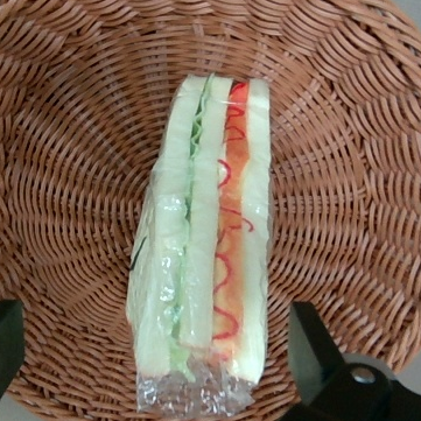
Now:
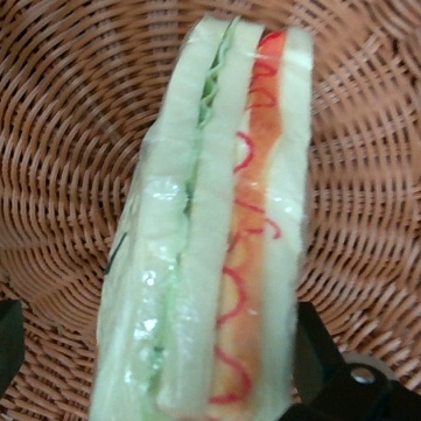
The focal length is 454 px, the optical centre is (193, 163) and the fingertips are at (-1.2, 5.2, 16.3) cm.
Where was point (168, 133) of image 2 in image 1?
[170, 164]
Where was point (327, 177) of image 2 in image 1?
[291, 187]
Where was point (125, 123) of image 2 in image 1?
[134, 157]
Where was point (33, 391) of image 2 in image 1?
[73, 379]
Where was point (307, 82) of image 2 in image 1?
[266, 119]
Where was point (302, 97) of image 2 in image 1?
[263, 130]
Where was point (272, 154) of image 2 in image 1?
[244, 173]
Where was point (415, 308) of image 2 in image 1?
[370, 283]
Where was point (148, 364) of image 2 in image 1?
[171, 317]
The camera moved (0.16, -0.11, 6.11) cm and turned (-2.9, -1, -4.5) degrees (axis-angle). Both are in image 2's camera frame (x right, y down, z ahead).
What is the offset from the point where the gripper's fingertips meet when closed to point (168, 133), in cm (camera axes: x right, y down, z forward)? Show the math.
In image 1: (170, 164)
Lens distortion: small, but the shift is too small to rely on once the turn is undone
Depth ~ 14.8 cm
Right of the camera = (x - centre x) * depth / focal length = (168 - 193) * 14.8 / 454 = -0.8 cm
Down from the camera = (y - centre y) * depth / focal length = (133 - 163) * 14.8 / 454 = -1.0 cm
Offset = (right, down, depth) - fingertips = (-0.8, -1.0, 14.8) - (-1.2, 5.2, 16.3) = (0.4, -6.2, -1.5) cm
Between the fingers? no
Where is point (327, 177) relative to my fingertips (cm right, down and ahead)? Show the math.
In image 1: (291, 187)
Lens distortion: small
With the camera's turn undone = (291, 187) rotated by (2.9, 1, 4.5) degrees = (298, 172)
Parallax in x = 298 - 327 = -29 px
Pixels from centre = 298 - 193 = 105 px
Depth = (focal length * move right - pixels from centre * move ahead) / parallax = (454 * 0.16 - 105 * 6.11) / (-29) = (72.64 - 641.55) / (-29) = -568.91 / (-29) = 19.6 cm
Right of the camera = (x - centre x) * depth / focal length = (327 - 193) * 19.6 / 454 = 5.8 cm
Down from the camera = (y - centre y) * depth / focal length = (177 - 163) * 19.6 / 454 = 0.6 cm
Offset = (right, down, depth) - fingertips = (5.8, 0.6, 19.6) - (-1.2, 5.2, 16.3) = (7.0, -4.6, 3.3) cm
Between the fingers? no
